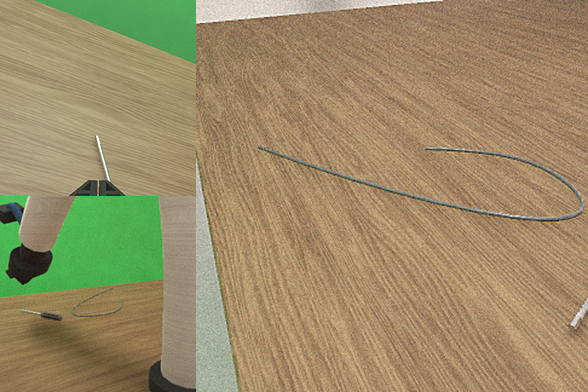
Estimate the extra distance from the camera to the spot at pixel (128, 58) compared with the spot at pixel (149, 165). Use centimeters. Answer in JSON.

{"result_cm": 7.6}

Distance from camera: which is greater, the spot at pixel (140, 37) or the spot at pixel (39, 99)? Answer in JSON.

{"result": "spot at pixel (140, 37)"}

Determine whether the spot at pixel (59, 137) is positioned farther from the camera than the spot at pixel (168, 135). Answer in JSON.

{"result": false}

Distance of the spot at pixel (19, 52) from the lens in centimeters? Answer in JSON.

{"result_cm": 25.6}

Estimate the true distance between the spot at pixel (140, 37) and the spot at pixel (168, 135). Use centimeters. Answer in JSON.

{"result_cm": 51.6}

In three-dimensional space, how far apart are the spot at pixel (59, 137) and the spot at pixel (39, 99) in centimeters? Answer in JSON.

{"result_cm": 5.0}

